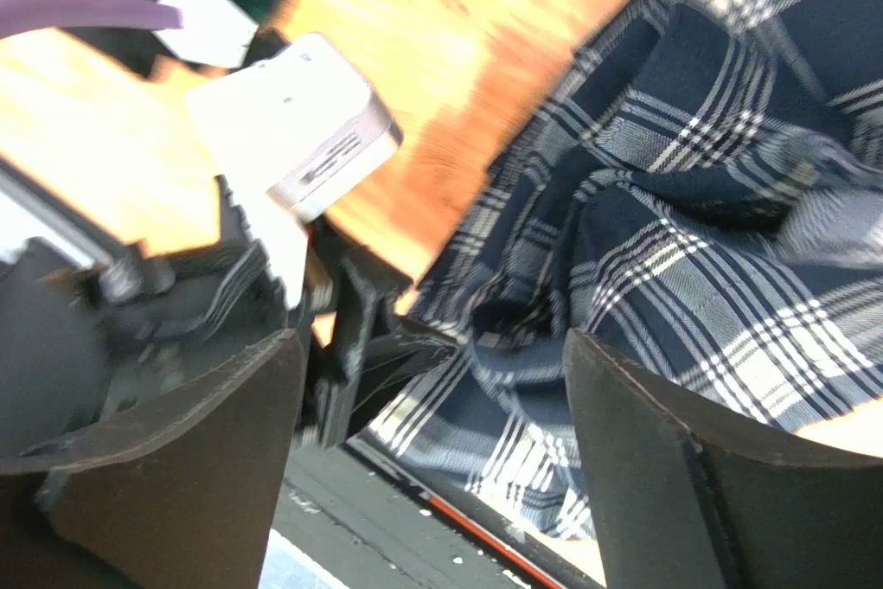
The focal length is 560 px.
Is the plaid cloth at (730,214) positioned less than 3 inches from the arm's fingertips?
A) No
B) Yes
A) No
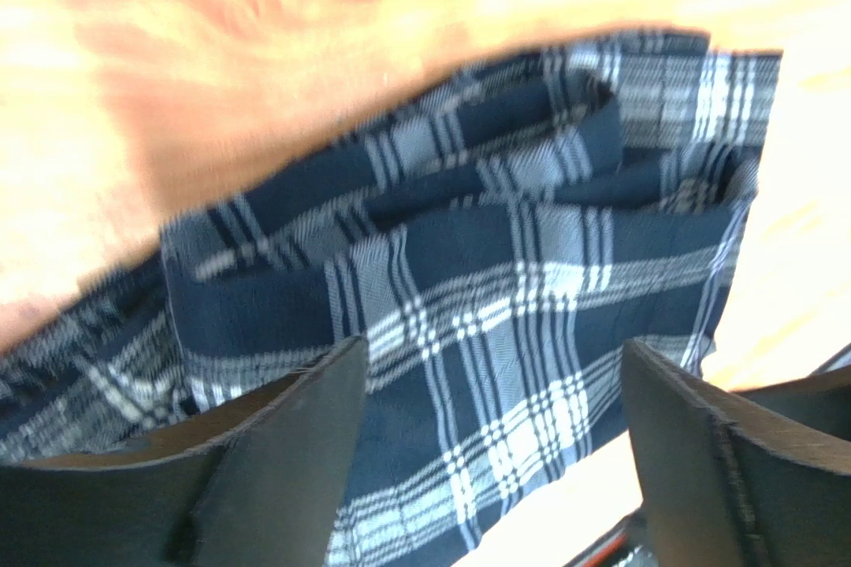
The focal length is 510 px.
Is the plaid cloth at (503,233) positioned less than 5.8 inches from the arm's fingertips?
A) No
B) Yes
B) Yes
